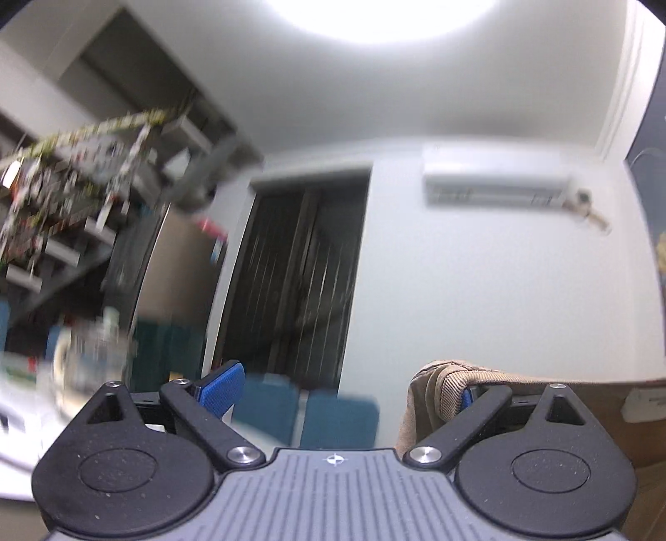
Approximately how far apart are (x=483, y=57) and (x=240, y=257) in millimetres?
2048

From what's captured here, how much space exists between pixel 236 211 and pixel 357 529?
248.9 cm

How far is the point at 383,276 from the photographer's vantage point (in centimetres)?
164.2

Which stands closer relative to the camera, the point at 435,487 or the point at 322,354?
the point at 435,487

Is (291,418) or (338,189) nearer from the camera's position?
(291,418)

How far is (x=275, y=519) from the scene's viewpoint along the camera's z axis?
4.1 centimetres

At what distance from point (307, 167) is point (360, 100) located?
67.5 centimetres

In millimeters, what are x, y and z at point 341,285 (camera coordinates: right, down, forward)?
(37, -34, 1816)

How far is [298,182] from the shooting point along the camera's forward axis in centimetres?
219.5

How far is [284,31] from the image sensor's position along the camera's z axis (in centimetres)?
115.8

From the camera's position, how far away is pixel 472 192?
5.062 feet

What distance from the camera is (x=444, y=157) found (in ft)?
4.983

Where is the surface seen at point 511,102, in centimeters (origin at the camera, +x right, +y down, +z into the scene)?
(101.5, -108.3, 132.9)

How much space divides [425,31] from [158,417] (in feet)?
5.600

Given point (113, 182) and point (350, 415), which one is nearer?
point (350, 415)

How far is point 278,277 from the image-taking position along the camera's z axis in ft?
6.649

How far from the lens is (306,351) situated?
68.91 inches
